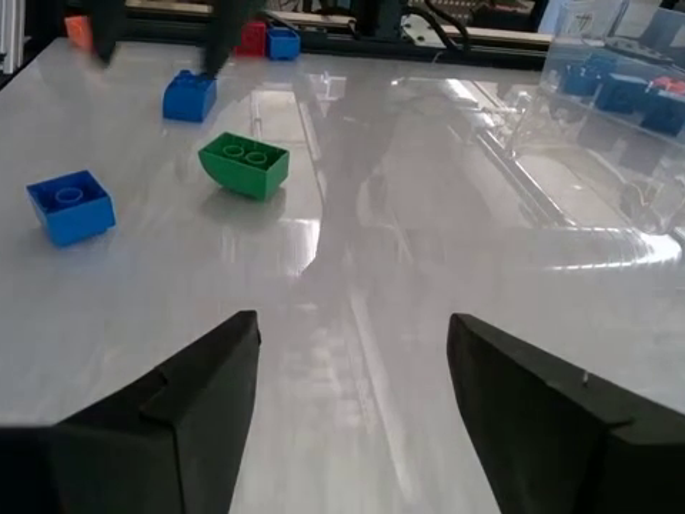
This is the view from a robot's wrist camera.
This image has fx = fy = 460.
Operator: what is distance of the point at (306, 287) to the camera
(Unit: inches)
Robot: 9.3
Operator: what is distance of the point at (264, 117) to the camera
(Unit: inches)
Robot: 14.9
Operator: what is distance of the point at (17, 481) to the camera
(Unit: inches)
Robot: 1.3
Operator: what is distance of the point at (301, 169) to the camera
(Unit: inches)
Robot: 12.8
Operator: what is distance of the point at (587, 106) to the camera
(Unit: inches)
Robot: 19.5
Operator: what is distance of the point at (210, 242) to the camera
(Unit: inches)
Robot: 9.9
